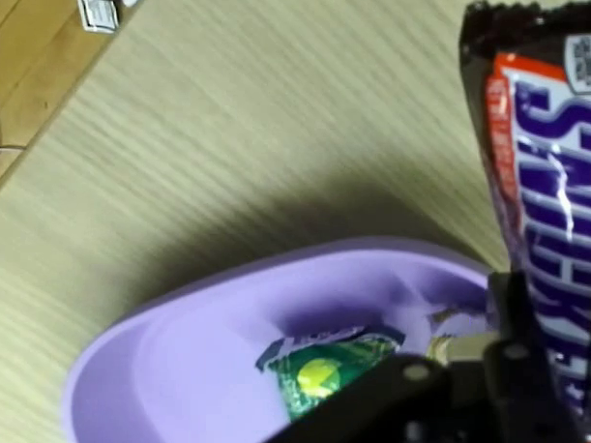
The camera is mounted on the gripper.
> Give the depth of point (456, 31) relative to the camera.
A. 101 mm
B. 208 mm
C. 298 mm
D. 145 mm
B
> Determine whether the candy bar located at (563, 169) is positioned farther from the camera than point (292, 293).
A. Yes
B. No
B
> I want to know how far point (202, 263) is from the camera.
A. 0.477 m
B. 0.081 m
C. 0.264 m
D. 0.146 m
C
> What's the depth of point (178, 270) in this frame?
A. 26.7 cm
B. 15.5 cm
A
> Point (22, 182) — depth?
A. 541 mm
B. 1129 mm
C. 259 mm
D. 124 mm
C
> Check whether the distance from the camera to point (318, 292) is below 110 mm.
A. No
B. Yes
A
